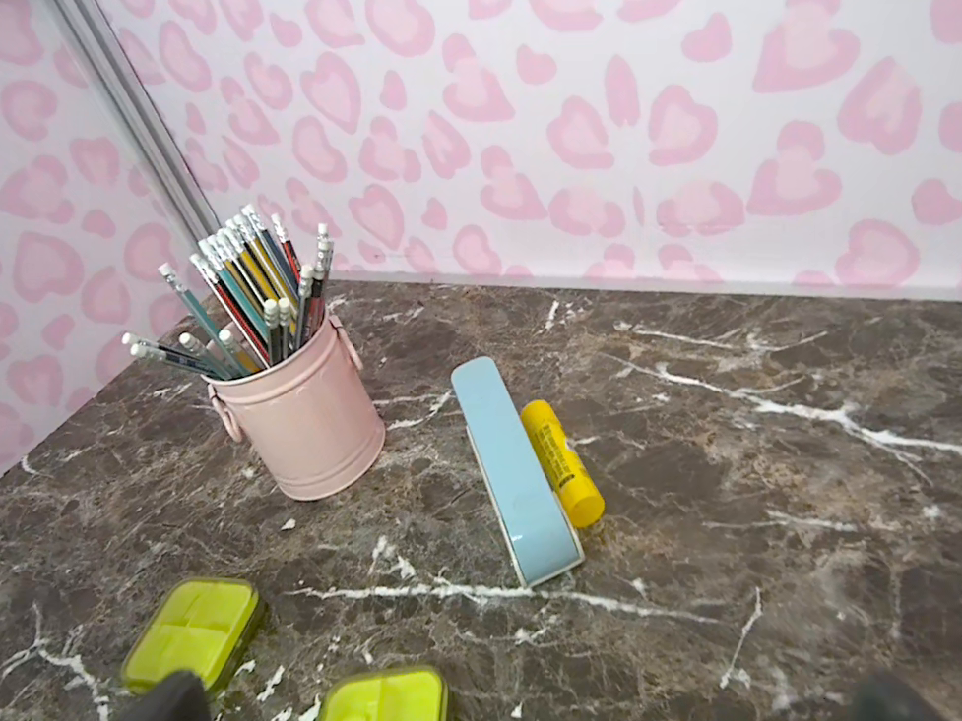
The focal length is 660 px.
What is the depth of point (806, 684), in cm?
31.7
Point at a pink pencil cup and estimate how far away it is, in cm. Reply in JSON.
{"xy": [296, 408], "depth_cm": 45.8}
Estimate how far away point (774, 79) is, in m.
0.485
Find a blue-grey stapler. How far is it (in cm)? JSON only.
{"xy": [545, 552], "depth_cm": 37.3}
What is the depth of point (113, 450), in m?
0.627
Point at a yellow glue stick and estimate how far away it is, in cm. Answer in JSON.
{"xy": [578, 494], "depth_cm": 40.9}
